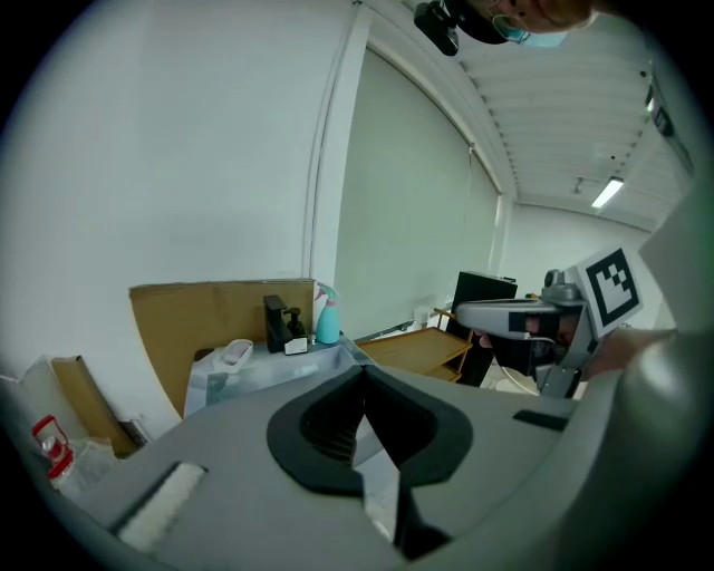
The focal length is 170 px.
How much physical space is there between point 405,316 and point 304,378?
3.607 feet

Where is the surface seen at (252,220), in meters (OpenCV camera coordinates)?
(-0.322, -0.197, 0.446)

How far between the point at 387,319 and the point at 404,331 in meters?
0.324

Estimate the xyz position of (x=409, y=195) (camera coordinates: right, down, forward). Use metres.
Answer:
(0.358, -0.622, 1.068)

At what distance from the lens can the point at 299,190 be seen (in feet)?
1.658

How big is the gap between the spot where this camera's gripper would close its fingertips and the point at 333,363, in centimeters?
50.4

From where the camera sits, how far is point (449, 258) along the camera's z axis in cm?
166.0

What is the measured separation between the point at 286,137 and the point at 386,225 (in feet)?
2.390

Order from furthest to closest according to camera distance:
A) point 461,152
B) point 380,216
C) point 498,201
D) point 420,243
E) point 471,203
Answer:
1. point 498,201
2. point 471,203
3. point 461,152
4. point 420,243
5. point 380,216

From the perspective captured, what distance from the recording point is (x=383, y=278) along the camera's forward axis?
111.7 centimetres

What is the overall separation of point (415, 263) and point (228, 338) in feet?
4.172

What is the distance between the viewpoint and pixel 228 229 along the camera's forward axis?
40.9cm

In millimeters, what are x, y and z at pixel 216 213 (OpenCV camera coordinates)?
(-405, -204, 377)

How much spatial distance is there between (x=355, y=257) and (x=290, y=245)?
0.450m

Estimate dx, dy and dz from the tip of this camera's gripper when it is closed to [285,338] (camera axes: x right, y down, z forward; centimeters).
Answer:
(-17.9, 7.2, 25.3)

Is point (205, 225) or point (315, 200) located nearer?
point (205, 225)

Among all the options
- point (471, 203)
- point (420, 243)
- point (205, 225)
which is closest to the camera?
point (205, 225)

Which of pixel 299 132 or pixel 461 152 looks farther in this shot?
pixel 461 152

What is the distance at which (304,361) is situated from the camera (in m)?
0.481

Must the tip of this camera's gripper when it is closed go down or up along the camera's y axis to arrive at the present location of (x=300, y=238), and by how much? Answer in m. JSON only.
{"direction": "up", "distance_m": 0.215}

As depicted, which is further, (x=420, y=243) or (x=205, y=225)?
(x=420, y=243)

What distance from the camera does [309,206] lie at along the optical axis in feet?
1.757

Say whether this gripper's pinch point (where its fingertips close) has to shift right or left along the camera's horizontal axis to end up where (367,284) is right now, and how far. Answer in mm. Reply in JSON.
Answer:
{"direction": "right", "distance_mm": 48}

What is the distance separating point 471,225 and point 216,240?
247.1cm

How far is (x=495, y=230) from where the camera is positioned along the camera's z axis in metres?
2.778

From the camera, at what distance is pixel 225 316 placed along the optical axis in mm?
435

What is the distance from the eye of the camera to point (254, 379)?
15.54 inches
